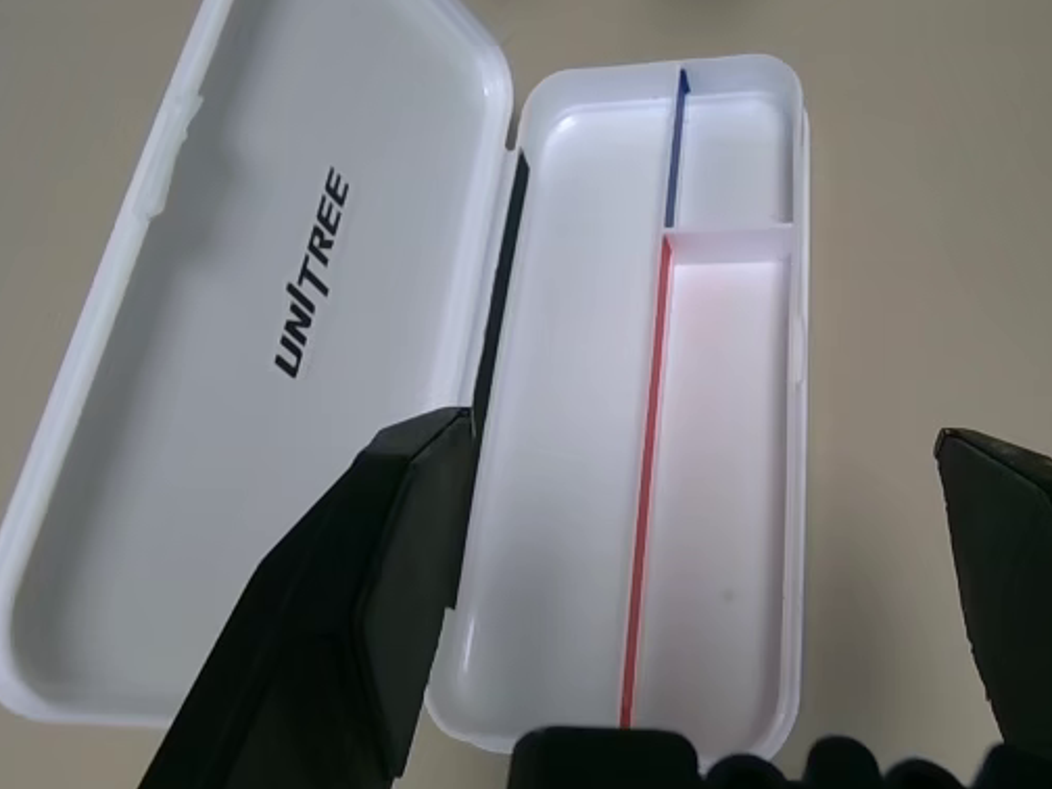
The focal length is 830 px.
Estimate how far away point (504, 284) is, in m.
0.241
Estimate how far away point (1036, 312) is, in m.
0.212
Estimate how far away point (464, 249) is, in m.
0.235
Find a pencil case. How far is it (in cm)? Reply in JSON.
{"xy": [610, 437], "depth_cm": 21.8}
